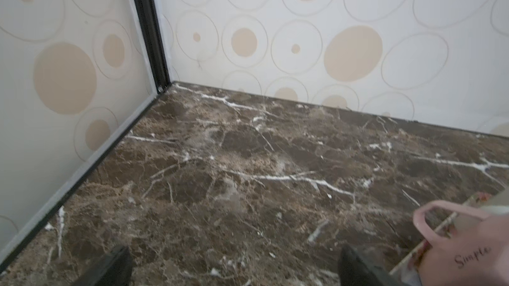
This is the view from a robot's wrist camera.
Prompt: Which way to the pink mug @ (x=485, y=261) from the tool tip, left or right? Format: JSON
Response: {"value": "right"}

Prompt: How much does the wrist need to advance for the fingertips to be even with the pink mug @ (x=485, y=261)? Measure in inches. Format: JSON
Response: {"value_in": 1.9}

